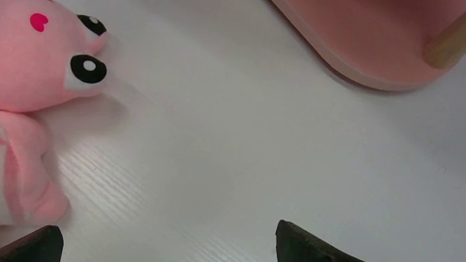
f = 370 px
Which way, right or left, would I slide the gripper in a photo edit to move it toward the pink striped pig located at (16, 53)? Format: JSON

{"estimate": "left"}

Answer true or false: in the wrist camera view, the gripper is to the left of the pink striped pig. Format: JSON

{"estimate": "false"}

